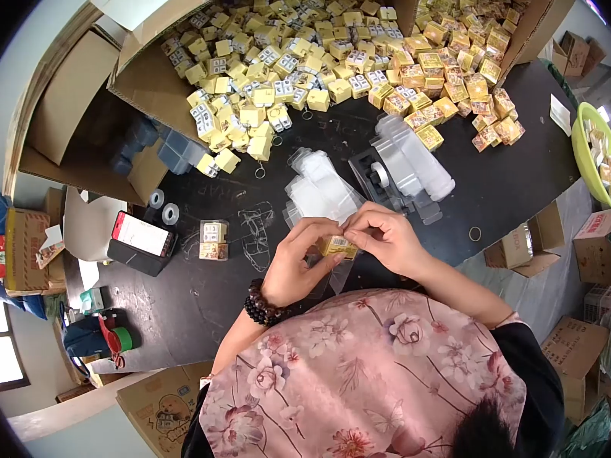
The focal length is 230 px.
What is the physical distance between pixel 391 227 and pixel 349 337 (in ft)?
0.467

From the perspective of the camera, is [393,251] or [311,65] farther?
[311,65]

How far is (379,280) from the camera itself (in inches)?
17.89

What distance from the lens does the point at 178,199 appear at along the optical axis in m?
0.575

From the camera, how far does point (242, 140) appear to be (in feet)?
1.621

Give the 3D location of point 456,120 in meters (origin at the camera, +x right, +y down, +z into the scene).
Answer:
(0.361, -0.266, 0.435)

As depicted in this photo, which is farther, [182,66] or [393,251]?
[182,66]

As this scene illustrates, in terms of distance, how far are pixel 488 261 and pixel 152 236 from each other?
1.309 m

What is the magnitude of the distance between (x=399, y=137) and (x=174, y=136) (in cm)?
54.5

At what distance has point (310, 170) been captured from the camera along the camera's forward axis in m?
0.455

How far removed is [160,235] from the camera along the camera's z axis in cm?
51.3

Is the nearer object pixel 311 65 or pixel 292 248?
pixel 292 248

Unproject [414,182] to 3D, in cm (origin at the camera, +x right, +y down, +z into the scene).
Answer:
(20.8, -9.0, 41.0)

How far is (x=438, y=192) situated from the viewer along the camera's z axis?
39.2 centimetres

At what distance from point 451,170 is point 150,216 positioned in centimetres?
71.6

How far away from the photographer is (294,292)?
292mm

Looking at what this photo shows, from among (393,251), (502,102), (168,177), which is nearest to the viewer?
(393,251)

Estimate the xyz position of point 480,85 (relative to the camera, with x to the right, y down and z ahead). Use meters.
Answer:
(0.374, -0.317, 0.326)

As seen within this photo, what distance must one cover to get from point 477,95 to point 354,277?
49.6cm

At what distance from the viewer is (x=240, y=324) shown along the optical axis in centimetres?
31.6

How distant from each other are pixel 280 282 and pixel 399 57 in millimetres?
512

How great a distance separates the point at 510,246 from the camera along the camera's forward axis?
0.689 meters

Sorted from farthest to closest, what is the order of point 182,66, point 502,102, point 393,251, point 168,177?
point 168,177 → point 182,66 → point 502,102 → point 393,251
